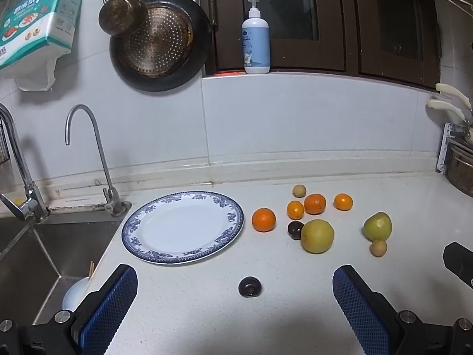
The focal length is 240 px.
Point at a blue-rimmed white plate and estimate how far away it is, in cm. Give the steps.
Position in the image: (184, 227)
Opposite edges: (122, 240), (243, 214)
Size in the image = sqrt((243 - 122)^2 + (240 - 214)^2) = 124 px
True size ≈ 21.4 cm
Depth = focal length * true size / size in the image = 240 * 21.4 / 124 = 41.4 cm
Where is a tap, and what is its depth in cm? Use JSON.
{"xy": [34, 204], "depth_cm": 46.1}
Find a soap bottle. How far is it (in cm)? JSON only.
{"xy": [256, 31], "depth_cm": 41.5}
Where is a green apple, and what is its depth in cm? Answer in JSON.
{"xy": [378, 227], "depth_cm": 31.7}
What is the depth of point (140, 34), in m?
0.364
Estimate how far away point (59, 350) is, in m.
0.045
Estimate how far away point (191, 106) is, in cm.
49.0
